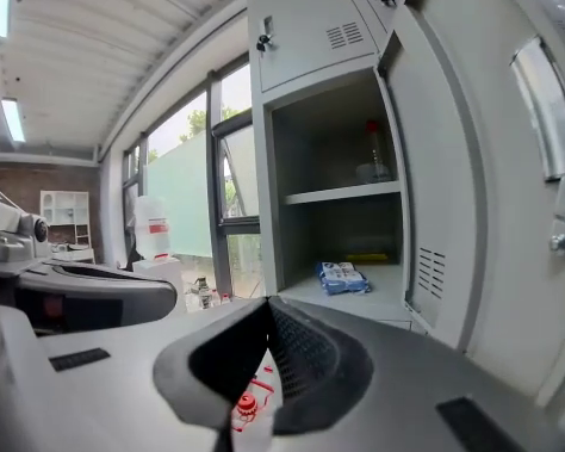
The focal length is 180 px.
Between the packet located at [343, 277] and the surface at [188, 56], the one that lies farther from the camera is the surface at [188, 56].
Between the surface at [130, 248] and the surface at [269, 116], the one that lies farther from the camera is the surface at [130, 248].
Between the surface at [435, 192] and the surface at [296, 49], the one that lies farther from the camera is the surface at [296, 49].
Between the surface at [241, 203] and the surface at [142, 220], the one that lies farther from the camera is the surface at [241, 203].
